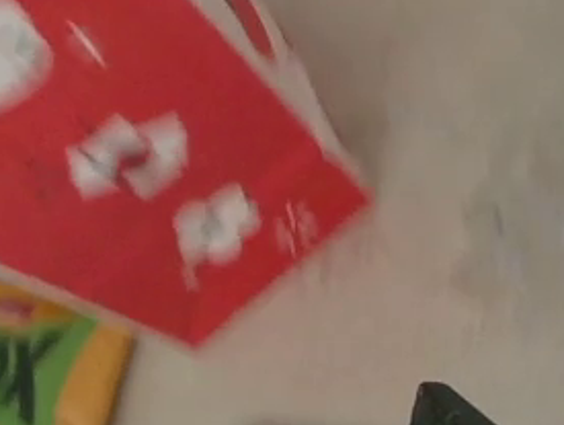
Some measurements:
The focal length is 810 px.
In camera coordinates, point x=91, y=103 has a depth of 23.4 cm.
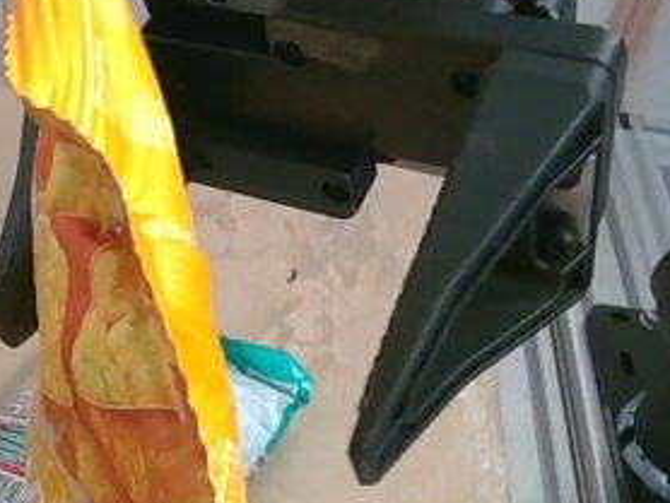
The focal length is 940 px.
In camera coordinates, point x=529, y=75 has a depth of 17.4 cm.
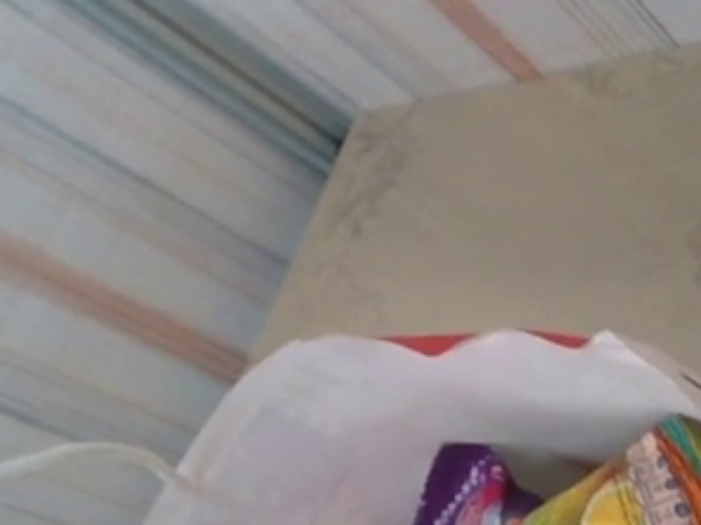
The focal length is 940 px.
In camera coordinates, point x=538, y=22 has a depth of 66.5 cm.
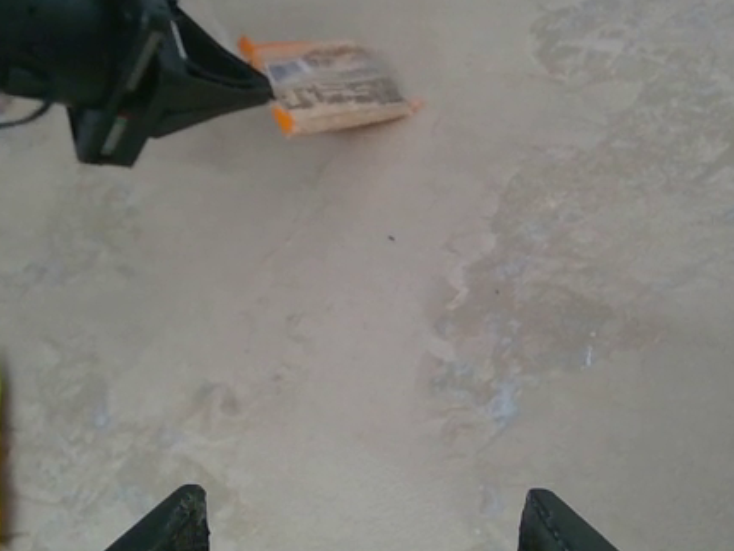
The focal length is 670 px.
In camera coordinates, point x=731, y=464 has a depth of 25.6 cm.
